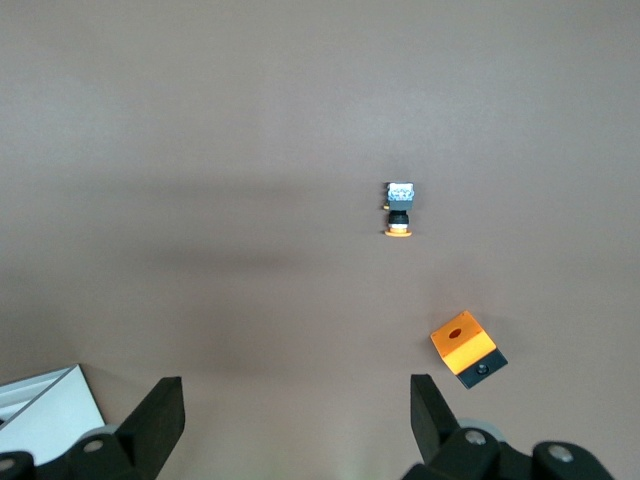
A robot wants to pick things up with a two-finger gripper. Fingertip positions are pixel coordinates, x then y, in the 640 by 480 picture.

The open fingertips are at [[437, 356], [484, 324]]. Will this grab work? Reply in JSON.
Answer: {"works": true}

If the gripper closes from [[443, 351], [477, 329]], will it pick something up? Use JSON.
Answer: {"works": false, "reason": "too_narrow"}

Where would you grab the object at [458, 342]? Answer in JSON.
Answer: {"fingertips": [[443, 367], [494, 333]]}

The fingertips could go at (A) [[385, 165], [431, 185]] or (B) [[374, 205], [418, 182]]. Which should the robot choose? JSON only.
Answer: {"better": "B", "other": "misses"}

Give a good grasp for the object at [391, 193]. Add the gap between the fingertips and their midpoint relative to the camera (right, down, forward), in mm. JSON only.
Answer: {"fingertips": [[379, 196], [418, 196]], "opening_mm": 56, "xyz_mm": [111, -66, 563]}

